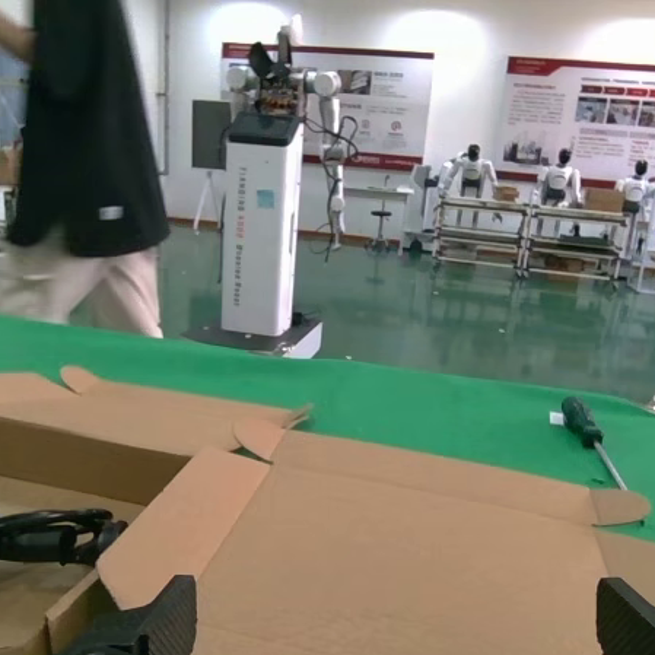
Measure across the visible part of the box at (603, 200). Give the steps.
Actual size: about 35.7 cm
Opposite edges: (585, 198), (621, 202)
Size in the image = sqrt((621 - 585)^2 + (202 - 198)^2) = 36 px
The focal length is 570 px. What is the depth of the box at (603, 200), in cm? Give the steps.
Depth = focal length * actual size / size in the image = 570 * 35.7 / 36 = 565.2 cm
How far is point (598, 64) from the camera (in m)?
5.93
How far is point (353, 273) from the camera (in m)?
5.34
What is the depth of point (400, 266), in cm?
582.2
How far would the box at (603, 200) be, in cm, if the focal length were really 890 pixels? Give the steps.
Depth = focal length * actual size / size in the image = 890 * 35.7 / 36 = 882.6 cm
